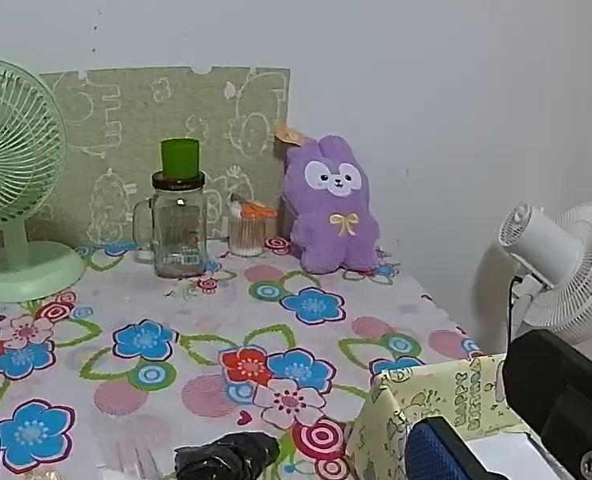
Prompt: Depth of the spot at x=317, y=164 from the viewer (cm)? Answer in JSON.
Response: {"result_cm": 74.3}

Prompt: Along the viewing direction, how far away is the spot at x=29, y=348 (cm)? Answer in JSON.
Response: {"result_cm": 47.4}

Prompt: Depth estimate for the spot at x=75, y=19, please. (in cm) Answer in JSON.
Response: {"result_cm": 62.0}

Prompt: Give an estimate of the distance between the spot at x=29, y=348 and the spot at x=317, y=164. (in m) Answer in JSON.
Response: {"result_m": 0.483}

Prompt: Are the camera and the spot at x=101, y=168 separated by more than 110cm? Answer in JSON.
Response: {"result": false}

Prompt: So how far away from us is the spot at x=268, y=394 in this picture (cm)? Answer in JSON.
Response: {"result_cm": 45.6}

